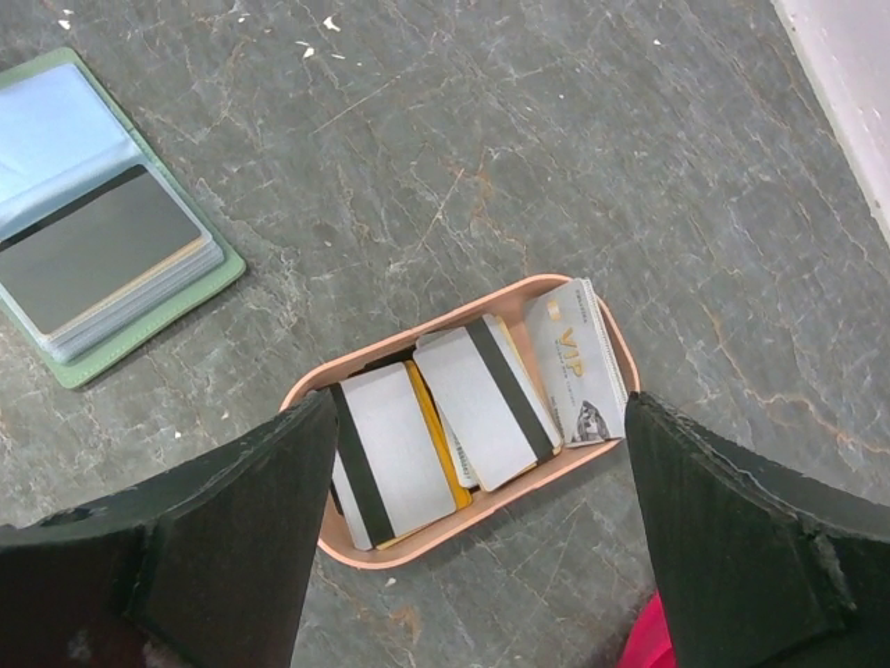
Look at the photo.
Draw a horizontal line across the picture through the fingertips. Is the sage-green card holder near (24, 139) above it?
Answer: yes
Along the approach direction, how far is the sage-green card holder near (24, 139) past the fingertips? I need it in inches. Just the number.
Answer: 7.5
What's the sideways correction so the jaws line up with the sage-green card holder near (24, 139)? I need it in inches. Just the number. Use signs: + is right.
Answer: -9.3
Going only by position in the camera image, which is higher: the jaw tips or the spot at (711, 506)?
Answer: the jaw tips
